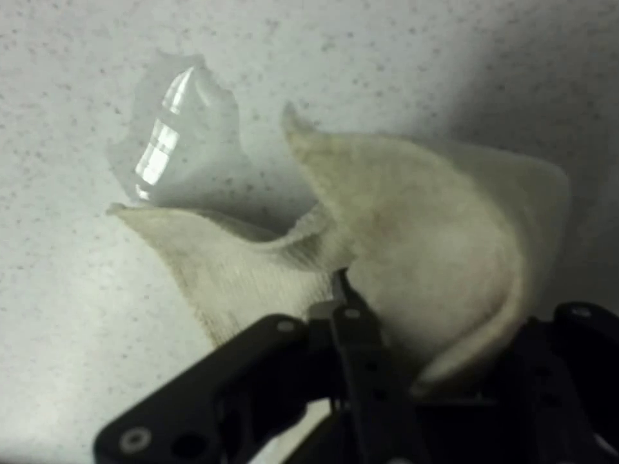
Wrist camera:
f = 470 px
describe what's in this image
A black robotic gripper holds a bunched-up cream cloth over a speckled white surface, next to a small puddle of clear liquid.
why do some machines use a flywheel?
It stores rotational energy, which smooths out changes in speed.
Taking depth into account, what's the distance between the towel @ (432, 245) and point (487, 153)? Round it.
~3 centimeters
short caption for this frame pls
Gripper holding cloth beside a spill
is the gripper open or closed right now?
Closed, pinching something
